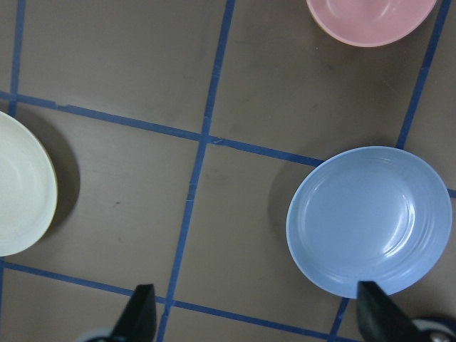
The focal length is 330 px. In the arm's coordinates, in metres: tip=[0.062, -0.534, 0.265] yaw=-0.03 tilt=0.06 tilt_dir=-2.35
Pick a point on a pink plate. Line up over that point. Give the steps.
Pink plate: pixel (358, 23)
Going straight down, the gripper lands at: (248, 182)
Gap right in the image ≈ 0.125 m
Gap up in the image ≈ 0.184 m
Image right, in the arm's axes = (cos(yaw), sin(yaw)) = (cos(-0.03), sin(-0.03)) = (1.000, -0.030)
Image up, in the arm's axes = (-sin(yaw), cos(yaw)) = (0.030, 1.000)
Move = gap right × image right + gap up × image up = 0.125 × (1.000, -0.030) + 0.184 × (0.030, 1.000) = (0.131, 0.180) m
Target = tip + move = (0.062, -0.534) + (0.131, 0.180) = (0.193, -0.354) m
Distance to move = √(0.131² + 0.180²) = 0.223 m
Already lined up (within 0.02 m)? 0.223 ≥ 0.02, so no
